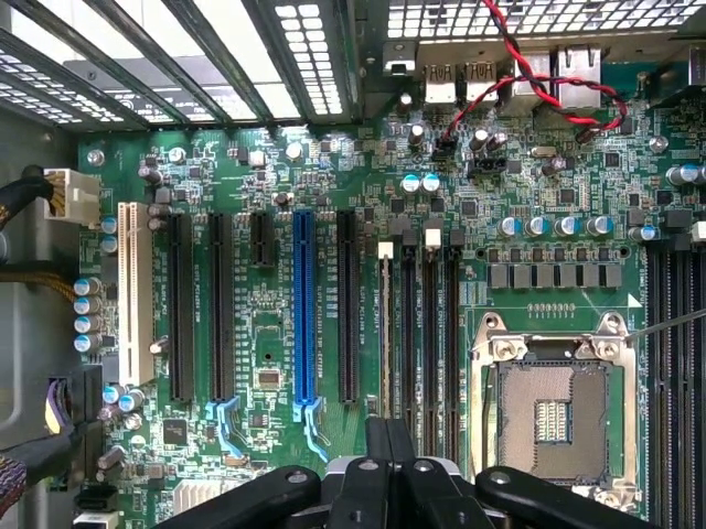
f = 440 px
The spot at (563,240) is at a depth of 20.3 centimetres.
The estimated depth of the spot at (380,101) from the camera is 20.8 centimetres.
Comparing the spot at (421,203) and the spot at (179,93), the smaller distance from the camera belongs to the spot at (179,93).
The spot at (371,234) and the spot at (402,261) sit about 2.0 centimetres from each other.
A string stretched from the spot at (563,240) to the spot at (380,101) would measure 10.9 centimetres.
The 3D distance between the spot at (618,444) and the spot at (179,93) comes to 25.0 centimetres.
The camera sees the spot at (618,444) at a depth of 20.1 centimetres.
The spot at (371,234) lies at roughly 20.8 centimetres from the camera.
